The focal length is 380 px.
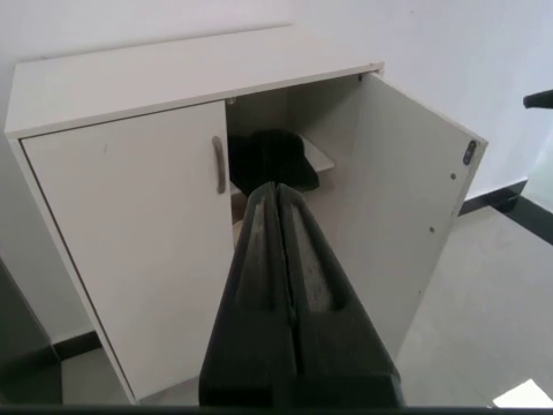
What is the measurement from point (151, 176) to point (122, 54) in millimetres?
297

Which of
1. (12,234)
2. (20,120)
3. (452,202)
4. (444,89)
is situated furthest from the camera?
(444,89)

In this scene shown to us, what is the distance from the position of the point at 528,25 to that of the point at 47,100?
1.43 m

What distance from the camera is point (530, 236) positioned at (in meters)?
1.66

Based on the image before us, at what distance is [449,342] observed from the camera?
1.26 meters

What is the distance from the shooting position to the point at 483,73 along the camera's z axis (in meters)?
1.32

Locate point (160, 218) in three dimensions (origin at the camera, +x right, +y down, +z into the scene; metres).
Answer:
(-0.204, 0.019, 0.649)

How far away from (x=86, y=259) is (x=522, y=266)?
157.9cm

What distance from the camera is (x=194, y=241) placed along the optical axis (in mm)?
718

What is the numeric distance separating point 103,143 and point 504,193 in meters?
1.89

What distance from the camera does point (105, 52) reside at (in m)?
0.73

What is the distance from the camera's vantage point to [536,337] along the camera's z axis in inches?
51.89

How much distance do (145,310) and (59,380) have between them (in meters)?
0.56

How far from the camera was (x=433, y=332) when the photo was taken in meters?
1.28

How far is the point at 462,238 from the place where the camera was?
5.284 feet

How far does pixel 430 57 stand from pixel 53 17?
100.8 cm

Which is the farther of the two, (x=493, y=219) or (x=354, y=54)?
(x=493, y=219)

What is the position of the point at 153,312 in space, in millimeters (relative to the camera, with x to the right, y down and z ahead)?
(-262, 226, 782)

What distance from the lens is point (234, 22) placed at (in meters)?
0.83

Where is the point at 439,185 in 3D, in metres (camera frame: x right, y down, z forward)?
(0.270, -0.037, 0.650)

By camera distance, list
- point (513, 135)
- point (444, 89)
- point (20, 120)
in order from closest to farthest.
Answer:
point (20, 120) → point (444, 89) → point (513, 135)

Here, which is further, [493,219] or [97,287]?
[493,219]

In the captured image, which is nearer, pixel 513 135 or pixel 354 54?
pixel 354 54
